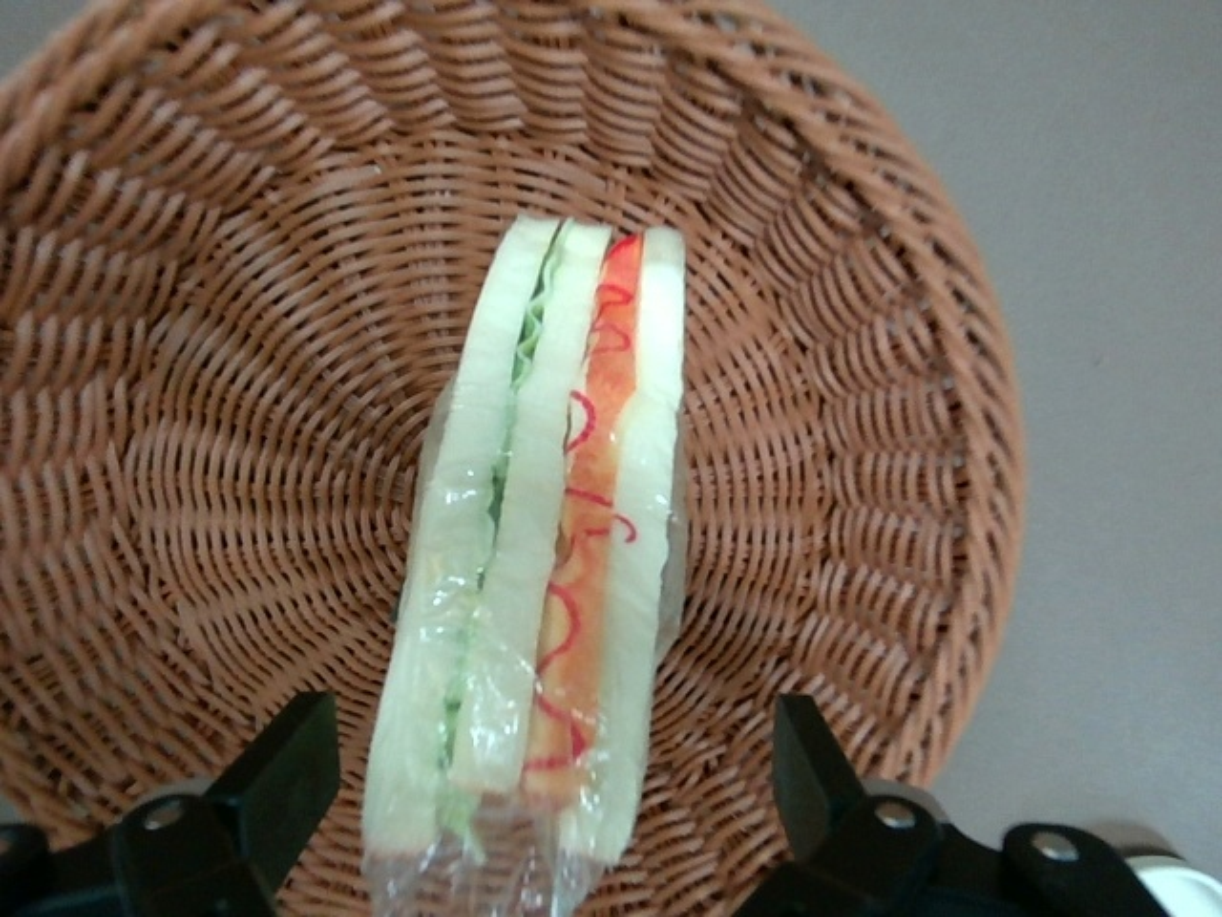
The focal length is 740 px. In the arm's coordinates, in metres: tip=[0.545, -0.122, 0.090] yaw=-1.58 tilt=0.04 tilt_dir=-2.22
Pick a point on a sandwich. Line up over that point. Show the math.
Sandwich: at (545, 574)
Where the gripper would land: (561, 705)
Offset right in the image ~ -0.001 m
Offset up in the image ~ 0.036 m
Image right, in the arm's axes = (cos(yaw), sin(yaw)) = (cos(-1.58), sin(-1.58)) = (-0.009, -1.000)
Image up, in the arm's axes = (-sin(yaw), cos(yaw)) = (1.000, -0.009)
Move = offset right * image right + offset up * image up = -0.001 * (-0.009, -1.000) + 0.036 * (1.000, -0.009) = (0.036, 0.001) m
New position = tip + move = (0.545, -0.122) + (0.036, 0.001) = (0.581, -0.121) m
Length of the move = sqrt(0.036**2 + 0.001**2) = 0.036 m
Lined up to begin with (within 0.02 m)? 0.036 >= 0.02, so no
